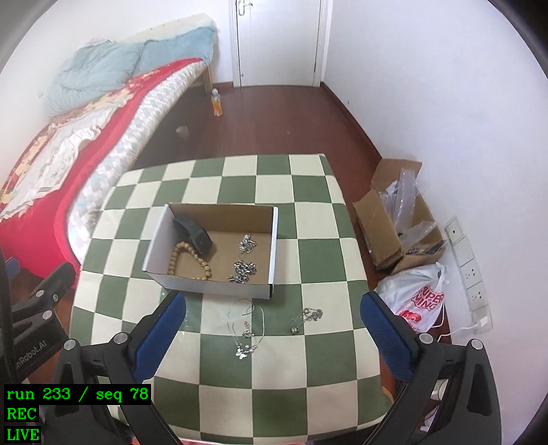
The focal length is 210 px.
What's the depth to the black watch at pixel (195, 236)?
12.0 inches
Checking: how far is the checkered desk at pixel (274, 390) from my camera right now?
9.0 inches
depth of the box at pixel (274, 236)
11.0 inches
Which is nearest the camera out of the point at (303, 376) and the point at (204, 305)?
the point at (303, 376)
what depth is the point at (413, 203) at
30.1 inches
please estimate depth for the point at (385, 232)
27.2 inches
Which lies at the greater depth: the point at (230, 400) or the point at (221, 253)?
the point at (221, 253)
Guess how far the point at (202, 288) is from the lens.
10.9 inches
